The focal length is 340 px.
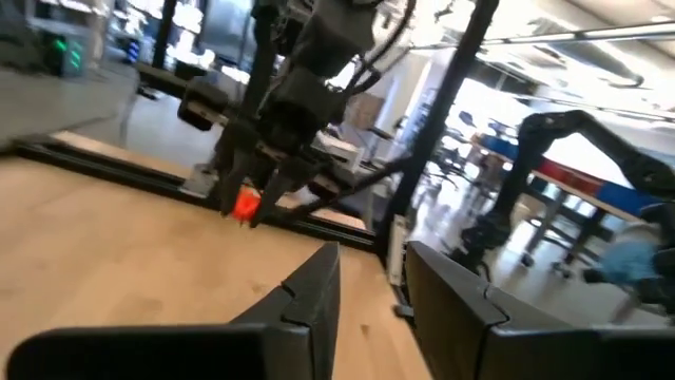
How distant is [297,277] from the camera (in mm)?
79

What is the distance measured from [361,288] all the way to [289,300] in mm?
585

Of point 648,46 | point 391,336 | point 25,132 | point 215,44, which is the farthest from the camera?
point 648,46

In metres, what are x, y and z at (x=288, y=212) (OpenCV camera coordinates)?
(-0.113, 0.042, 0.745)

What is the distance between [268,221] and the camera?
28.48 inches

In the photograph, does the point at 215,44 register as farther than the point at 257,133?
Yes

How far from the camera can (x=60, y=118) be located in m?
3.057

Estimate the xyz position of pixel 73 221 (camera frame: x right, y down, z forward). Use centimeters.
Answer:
(-40.0, 4.1, 50.6)

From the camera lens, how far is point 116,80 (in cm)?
493.5

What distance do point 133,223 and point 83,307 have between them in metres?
0.200

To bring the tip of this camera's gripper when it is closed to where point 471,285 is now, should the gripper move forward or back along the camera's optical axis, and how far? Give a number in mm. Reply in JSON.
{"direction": "back", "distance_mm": 36}

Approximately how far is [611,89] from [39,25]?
7.163 metres

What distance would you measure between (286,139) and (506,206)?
25.23 inches

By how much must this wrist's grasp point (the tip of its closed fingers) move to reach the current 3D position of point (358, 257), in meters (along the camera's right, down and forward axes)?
(0.029, 0.119, 0.633)

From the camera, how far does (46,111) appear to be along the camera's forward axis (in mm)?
3084

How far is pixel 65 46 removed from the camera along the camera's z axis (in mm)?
4171

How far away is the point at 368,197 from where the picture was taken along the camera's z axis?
1771 millimetres

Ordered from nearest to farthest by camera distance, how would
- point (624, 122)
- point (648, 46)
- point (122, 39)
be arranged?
point (648, 46)
point (624, 122)
point (122, 39)

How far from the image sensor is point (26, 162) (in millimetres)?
602

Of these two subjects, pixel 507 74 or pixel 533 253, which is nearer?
pixel 533 253

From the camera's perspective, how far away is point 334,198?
15.38 inches

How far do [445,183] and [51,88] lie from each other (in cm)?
507.4

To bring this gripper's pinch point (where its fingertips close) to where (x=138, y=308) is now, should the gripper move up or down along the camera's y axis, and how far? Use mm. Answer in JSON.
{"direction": "down", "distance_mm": 119}

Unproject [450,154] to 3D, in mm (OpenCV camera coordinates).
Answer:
(1685, -592, 5195)

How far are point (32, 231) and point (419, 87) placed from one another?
5308mm

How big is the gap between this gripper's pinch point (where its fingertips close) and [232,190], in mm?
223
